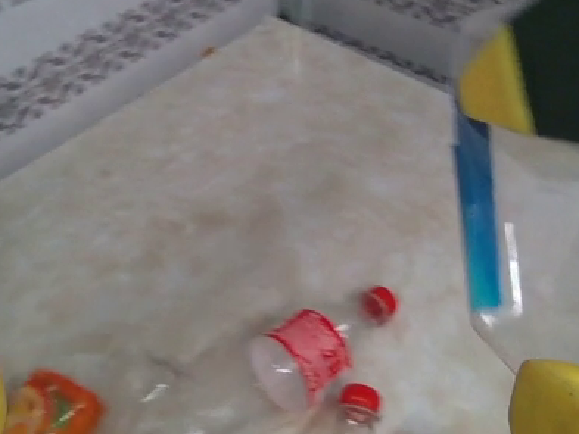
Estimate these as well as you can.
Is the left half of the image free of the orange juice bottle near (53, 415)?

No

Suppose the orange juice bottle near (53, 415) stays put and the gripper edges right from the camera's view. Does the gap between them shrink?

No

